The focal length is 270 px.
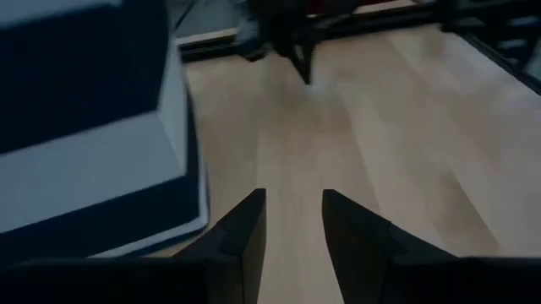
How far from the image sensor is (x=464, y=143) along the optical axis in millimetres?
322

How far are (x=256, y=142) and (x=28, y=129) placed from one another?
263 millimetres

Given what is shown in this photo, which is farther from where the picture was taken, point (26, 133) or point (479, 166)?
point (479, 166)

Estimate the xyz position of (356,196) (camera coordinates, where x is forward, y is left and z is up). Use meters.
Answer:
(0.294, -0.090, -0.044)

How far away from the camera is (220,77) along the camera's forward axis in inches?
22.39

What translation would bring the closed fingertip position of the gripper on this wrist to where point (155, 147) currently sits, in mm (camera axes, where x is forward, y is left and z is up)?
(85, 93, 25)

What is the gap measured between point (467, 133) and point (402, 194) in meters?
0.131

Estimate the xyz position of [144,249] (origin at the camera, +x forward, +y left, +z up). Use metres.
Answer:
(0.275, 0.130, -0.095)

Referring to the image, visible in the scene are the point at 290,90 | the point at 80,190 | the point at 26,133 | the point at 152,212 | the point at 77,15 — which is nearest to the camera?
the point at 77,15

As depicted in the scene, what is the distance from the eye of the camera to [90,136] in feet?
0.566

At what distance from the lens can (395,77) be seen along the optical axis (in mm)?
455

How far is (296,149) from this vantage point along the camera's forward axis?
365 millimetres

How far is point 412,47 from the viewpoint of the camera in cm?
52.5

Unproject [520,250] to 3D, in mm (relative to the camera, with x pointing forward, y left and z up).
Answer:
(226, -206, -79)

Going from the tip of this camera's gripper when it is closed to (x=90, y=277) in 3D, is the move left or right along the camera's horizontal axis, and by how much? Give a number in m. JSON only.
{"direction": "left", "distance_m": 0.034}

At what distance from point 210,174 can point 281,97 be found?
0.192 meters

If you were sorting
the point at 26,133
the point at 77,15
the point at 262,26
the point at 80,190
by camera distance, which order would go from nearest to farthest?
the point at 77,15 < the point at 26,133 < the point at 80,190 < the point at 262,26

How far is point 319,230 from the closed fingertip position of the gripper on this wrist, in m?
0.176

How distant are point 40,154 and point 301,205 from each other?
0.225m

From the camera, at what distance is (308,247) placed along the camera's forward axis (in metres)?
0.261

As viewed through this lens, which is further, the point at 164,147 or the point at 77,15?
the point at 164,147

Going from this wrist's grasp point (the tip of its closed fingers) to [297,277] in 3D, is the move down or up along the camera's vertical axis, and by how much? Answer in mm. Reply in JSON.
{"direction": "down", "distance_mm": 90}

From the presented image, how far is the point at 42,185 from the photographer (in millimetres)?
189

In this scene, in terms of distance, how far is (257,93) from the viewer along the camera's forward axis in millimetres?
492

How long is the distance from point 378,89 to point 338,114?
91mm

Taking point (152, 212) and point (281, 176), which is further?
point (281, 176)

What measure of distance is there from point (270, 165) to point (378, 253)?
0.945ft
